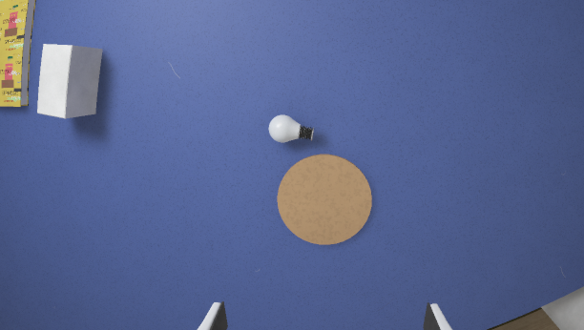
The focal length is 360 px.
**Question:** how far the coaster at (324, 199) from the book at (5, 33)
Give it in m.
**Answer:** 0.423m

**Question:** the camera and the block at (69, 80) less than 0.6m apart? Return a boolean.
**Answer:** True

**Question:** What depth does the camera see pixel (179, 223) at? Give it in m.
**Answer:** 0.343m

**Question:** Could you estimate how far pixel (579, 111) is from the camera? Give it in m.
**Answer:** 0.269m

**Question:** Q: distance between the bulb at (288, 130) and the block at (69, 80)? Give it in m.
**Answer:** 0.208m

**Question:** If I'm looking through this camera, how far away is the bulb at (288, 130)? Give it in m.
**Answer:** 0.288m

**Question:** Based on this photo, what's the distance between pixel (10, 286) and pixel (483, 278)? Give it in m.
**Answer:** 0.651m

**Question:** Need depth of the book at (5, 33) from the camera. Give it in m.
**Answer:** 0.313m

